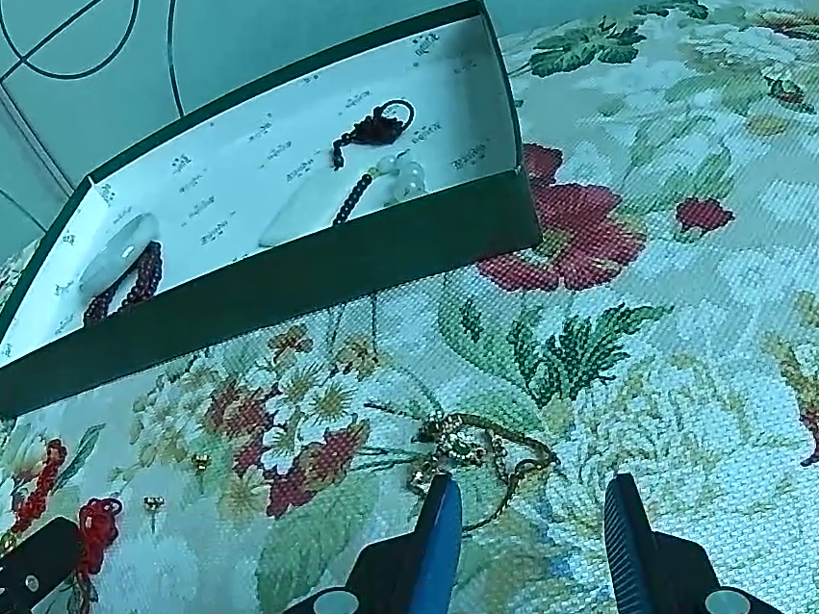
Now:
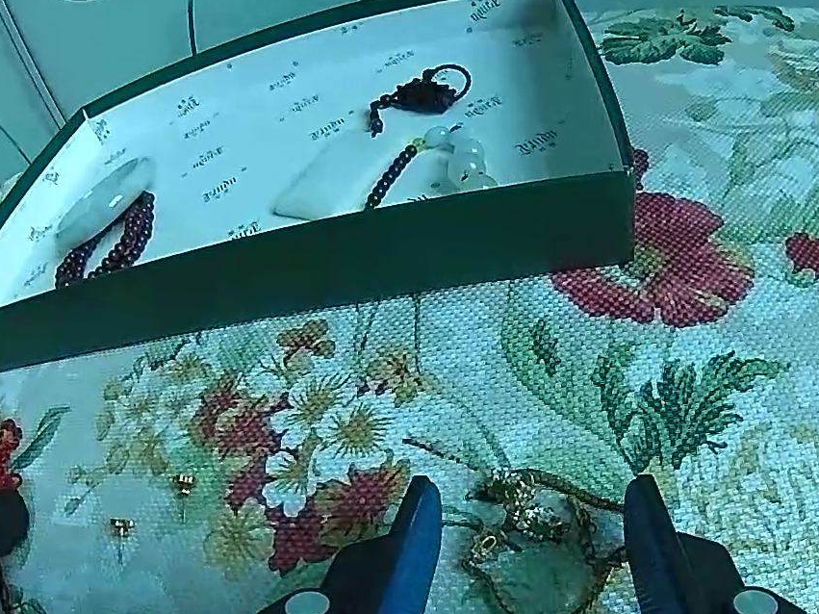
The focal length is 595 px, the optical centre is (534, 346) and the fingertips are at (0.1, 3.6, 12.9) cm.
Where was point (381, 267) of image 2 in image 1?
[341, 274]
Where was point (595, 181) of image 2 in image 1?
[495, 181]
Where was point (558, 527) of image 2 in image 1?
[478, 453]
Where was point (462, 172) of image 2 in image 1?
[404, 190]
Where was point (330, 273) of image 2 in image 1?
[305, 285]
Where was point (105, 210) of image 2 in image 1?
[119, 261]
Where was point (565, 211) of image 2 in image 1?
[477, 209]
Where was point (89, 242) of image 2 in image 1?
[109, 289]
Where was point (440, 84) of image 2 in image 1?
[388, 118]
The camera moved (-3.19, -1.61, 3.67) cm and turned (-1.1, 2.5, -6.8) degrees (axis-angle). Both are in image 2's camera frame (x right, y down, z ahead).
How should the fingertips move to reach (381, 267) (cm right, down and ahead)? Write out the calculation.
Match in image 1: (341, 274)
Lens distortion: too large to triangulate
Depth ≈ 17.2 cm
Right of the camera = (x − centre x) × depth / focal length = (381 − 534) × 17.2 / 595 = -4.4 cm
Down from the camera = (y − centre y) × depth / focal length = (267 − 346) × 17.2 / 595 = -2.3 cm
From the fingertips = (right, down, depth) − fingertips = (-4.4, -2.3, 17.2) − (0.1, 3.6, 12.9) = (-4.5, -5.9, 4.3) cm
Between the fingers? no
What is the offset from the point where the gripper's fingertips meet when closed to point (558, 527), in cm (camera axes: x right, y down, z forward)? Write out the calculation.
Match in image 1: (478, 453)
Lens distortion: small
With the camera's turn undone = (478, 453) rotated by (1.1, -2.5, 6.8) degrees = (440, 433)
Shift in x = 440 − 558 = -118 px
Pixels from centre = 440 − 534 = -94 px
Depth = (focal length × move right − pixels from centre × move ahead) / shift = (595 × (-3.19) − (-94) × 3.67) / (-118) = (-1898.05 − (-344.98)) / (-118) = -1553.07 / (-118) = 13.2 cm
Right of the camera ≈ 0.6 cm
Down from the camera ≈ 4.2 cm
From the fingertips = (right, down, depth) − fingertips = (0.6, 4.2, 13.2) − (0.1, 3.6, 12.9) = (0.5, 0.6, 0.3) cm
Between the fingers? yes
